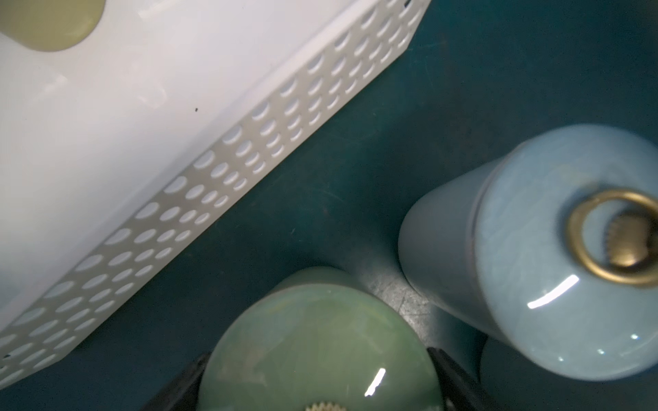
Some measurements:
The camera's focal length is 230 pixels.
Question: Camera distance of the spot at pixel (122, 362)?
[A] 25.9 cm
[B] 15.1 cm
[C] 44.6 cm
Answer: B

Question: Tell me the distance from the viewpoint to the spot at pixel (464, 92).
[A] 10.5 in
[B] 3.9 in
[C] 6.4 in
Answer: C

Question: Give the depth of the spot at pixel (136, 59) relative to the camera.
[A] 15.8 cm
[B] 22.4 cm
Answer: A

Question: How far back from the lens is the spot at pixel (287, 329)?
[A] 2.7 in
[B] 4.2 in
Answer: A

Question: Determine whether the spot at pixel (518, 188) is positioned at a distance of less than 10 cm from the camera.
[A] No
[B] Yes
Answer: B

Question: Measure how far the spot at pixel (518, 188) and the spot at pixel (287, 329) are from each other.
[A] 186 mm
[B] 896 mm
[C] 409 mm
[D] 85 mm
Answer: D

